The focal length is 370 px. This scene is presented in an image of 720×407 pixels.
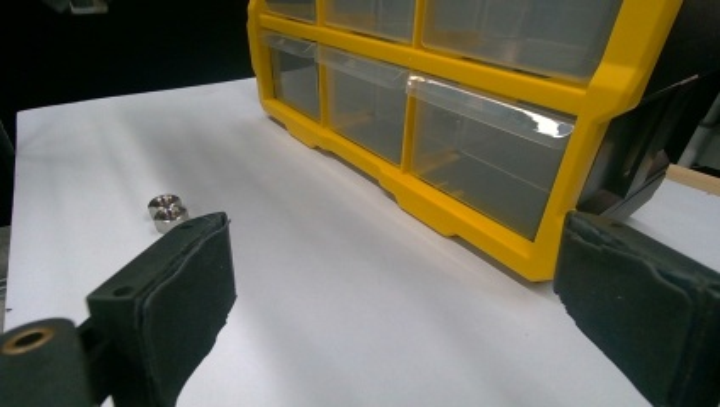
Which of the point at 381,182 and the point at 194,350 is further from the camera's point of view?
the point at 381,182

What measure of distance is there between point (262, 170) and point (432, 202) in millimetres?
174

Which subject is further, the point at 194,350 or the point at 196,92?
the point at 196,92

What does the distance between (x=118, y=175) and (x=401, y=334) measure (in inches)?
11.91

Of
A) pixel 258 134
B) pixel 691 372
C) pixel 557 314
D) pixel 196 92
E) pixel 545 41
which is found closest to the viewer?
pixel 691 372

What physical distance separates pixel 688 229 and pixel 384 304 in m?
0.261

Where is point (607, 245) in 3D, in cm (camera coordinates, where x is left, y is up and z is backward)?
(-5.3, -0.9, -7.8)

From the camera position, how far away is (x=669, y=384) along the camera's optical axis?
64 millimetres

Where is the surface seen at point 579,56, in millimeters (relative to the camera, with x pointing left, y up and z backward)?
(-104, 69, -172)

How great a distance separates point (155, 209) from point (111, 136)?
21.2cm

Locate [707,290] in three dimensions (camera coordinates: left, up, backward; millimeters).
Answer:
(-56, -14, -59)

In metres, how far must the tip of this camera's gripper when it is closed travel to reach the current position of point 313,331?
0.113

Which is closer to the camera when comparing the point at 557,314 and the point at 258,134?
the point at 557,314

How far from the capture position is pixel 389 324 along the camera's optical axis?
0.206 meters

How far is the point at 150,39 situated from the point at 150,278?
0.846m

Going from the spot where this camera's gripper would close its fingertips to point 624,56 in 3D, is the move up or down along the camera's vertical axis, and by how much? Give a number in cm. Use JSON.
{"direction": "up", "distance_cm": 7.0}

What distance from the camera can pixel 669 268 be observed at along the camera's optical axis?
0.065m

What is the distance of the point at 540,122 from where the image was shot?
0.189 meters

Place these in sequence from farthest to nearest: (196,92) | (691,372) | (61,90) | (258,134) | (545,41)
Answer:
(61,90)
(196,92)
(258,134)
(545,41)
(691,372)

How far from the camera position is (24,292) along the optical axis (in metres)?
0.221

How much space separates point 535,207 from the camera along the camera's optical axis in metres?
0.217

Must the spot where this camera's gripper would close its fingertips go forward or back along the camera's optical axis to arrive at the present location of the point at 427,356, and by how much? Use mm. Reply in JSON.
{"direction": "forward", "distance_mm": 77}

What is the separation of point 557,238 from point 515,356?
0.068 m

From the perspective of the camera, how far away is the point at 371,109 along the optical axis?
1.035 feet

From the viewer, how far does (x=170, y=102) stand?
1.694 ft

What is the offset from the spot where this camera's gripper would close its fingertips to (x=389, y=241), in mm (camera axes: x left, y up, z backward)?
(-14, -19, -156)

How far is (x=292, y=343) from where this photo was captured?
19.5 centimetres
